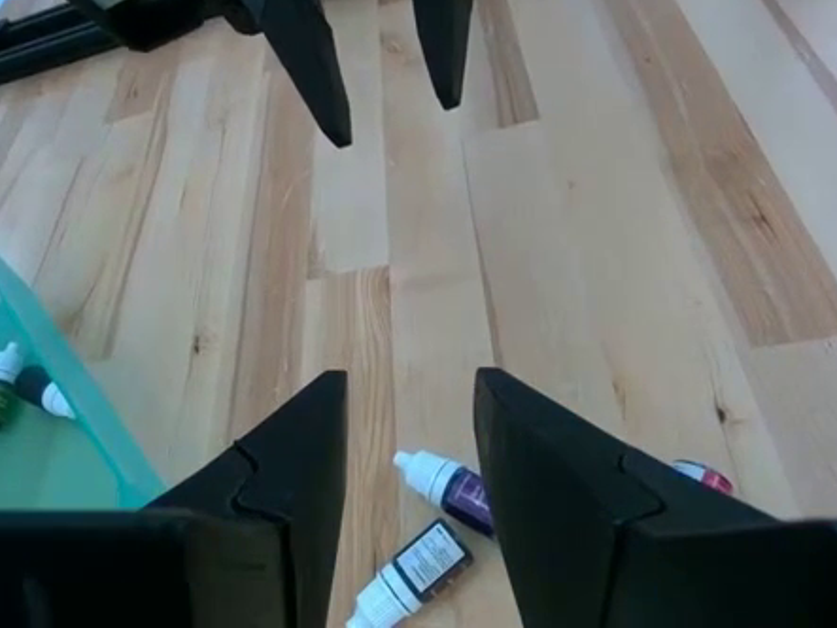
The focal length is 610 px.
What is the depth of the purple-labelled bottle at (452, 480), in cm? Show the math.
True span ≈ 1.7 cm
Opposite edges: (436, 506), (463, 465)
Apparent span = sqrt((463 - 436)^2 + (506 - 465)^2) = 49 px
Depth = focal length * true span / apparent span = 610 * 1.7 / 49 = 21.2 cm
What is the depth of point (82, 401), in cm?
24.7
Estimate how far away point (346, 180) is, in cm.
34.8
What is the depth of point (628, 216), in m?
0.28
